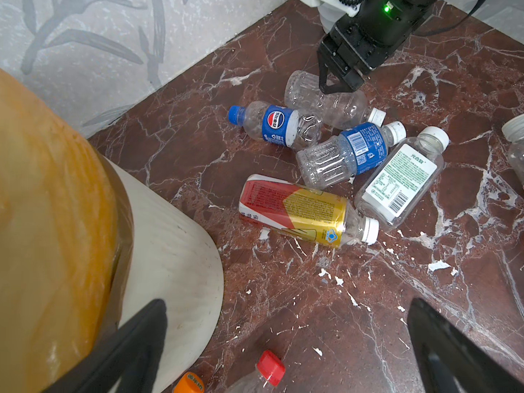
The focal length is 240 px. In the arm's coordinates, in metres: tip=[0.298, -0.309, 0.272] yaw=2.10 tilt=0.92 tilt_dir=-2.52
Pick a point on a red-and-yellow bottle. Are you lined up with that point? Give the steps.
Red-and-yellow bottle: at (293, 210)
Where the gripper would land if lowered straight down: (307, 303)
Error right in the image ≈ -0.010 m
Error up in the image ≈ 0.101 m
Image right, in the arm's axes = (cos(yaw), sin(yaw)) = (cos(2.10), sin(2.10)) = (-0.505, 0.863)
Image up, in the arm's axes = (-sin(yaw), cos(yaw)) = (-0.863, -0.505)
Move = error right × image right + error up × image up = -0.010 × (-0.505, 0.863) + 0.101 × (-0.863, -0.505) = (-0.082, -0.060) m
Target = tip + move = (0.298, -0.309) + (-0.082, -0.060) = (0.216, -0.369) m
Distance to move = √((-0.082)² + (-0.060)²) = 0.102 m
Lined up (within 0.02 m)? 0.102 ≥ 0.02, so no
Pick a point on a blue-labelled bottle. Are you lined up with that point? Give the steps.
Blue-labelled bottle: at (348, 154)
Where the gripper would land if lowered straight down: (307, 303)
Error right in the image ≈ 0.068 m
Error up in the image ≈ 0.174 m
Image right, in the arm's axes = (cos(yaw), sin(yaw)) = (cos(2.10), sin(2.10)) = (-0.505, 0.863)
Image up, in the arm's axes = (-sin(yaw), cos(yaw)) = (-0.863, -0.505)
Move = error right × image right + error up × image up = 0.068 × (-0.505, 0.863) + 0.174 × (-0.863, -0.505) = (-0.185, -0.029) m
Target = tip + move = (0.298, -0.309) + (-0.185, -0.029) = (0.113, -0.338) m
Distance to move = √((-0.185)² + (-0.029)²) = 0.187 m
Lined up (within 0.02 m)? 0.187 ≥ 0.02, so no
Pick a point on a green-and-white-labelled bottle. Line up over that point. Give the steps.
Green-and-white-labelled bottle: at (399, 180)
Where the gripper would land if lowered straight down: (307, 303)
Error right in the image ≈ 0.135 m
Error up in the image ≈ 0.142 m
Image right, in the arm's axes = (cos(yaw), sin(yaw)) = (cos(2.10), sin(2.10)) = (-0.505, 0.863)
Image up, in the arm's axes = (-sin(yaw), cos(yaw)) = (-0.863, -0.505)
Move = error right × image right + error up × image up = 0.135 × (-0.505, 0.863) + 0.142 × (-0.863, -0.505) = (-0.191, 0.045) m
Target = tip + move = (0.298, -0.309) + (-0.191, 0.045) = (0.107, -0.264) m
Distance to move = √((-0.191)² + 0.045²) = 0.196 m
Already lined up (within 0.02 m)? 0.196 ≥ 0.02, so no
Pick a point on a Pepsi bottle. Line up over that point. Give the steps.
Pepsi bottle: at (275, 125)
Where the gripper would land if lowered straight down: (307, 303)
Error right in the image ≈ -0.036 m
Error up in the image ≈ 0.232 m
Image right, in the arm's axes = (cos(yaw), sin(yaw)) = (cos(2.10), sin(2.10)) = (-0.505, 0.863)
Image up, in the arm's axes = (-sin(yaw), cos(yaw)) = (-0.863, -0.505)
Move = error right × image right + error up × image up = -0.036 × (-0.505, 0.863) + 0.232 × (-0.863, -0.505) = (-0.182, -0.148) m
Target = tip + move = (0.298, -0.309) + (-0.182, -0.148) = (0.116, -0.457) m
Distance to move = √((-0.182)² + (-0.148)²) = 0.235 m
Already lined up (within 0.02 m)? 0.235 ≥ 0.02, so no
